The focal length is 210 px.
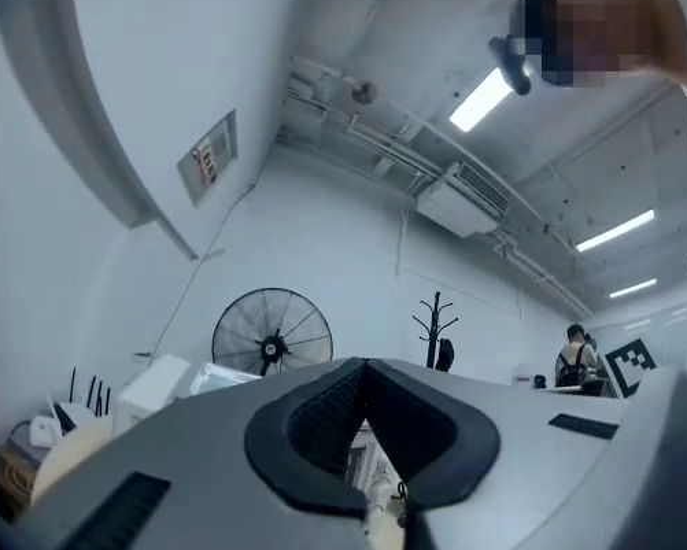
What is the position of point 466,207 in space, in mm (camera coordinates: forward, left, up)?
(2024, -1403, 751)

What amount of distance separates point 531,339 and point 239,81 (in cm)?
483.7

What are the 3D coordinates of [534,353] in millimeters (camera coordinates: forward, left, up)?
(2622, -3189, -1452)

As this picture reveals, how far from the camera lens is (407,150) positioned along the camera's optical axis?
6.282 ft

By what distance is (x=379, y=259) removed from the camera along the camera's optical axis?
218.4cm

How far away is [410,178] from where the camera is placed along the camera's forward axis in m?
2.35

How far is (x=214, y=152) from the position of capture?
1.16 m

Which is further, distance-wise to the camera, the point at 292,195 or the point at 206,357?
the point at 292,195

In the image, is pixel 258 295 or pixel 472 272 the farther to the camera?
pixel 472 272

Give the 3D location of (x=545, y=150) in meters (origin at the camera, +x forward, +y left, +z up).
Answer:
(1.433, -2.263, 1.369)

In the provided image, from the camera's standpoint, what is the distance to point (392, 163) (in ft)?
7.13

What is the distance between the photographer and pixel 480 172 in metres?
1.94

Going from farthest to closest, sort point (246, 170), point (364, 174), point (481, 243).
point (481, 243) > point (364, 174) > point (246, 170)

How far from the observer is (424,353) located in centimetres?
205.9

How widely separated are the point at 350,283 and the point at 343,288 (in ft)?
0.30

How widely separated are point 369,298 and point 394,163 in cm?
158.4

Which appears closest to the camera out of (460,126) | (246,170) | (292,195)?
(460,126)

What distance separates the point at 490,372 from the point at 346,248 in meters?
2.46

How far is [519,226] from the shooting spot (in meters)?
2.54

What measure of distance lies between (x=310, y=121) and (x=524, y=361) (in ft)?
14.76

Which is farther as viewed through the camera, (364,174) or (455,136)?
(364,174)

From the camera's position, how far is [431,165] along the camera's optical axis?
78.43 inches

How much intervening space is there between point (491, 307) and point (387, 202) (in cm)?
209.5
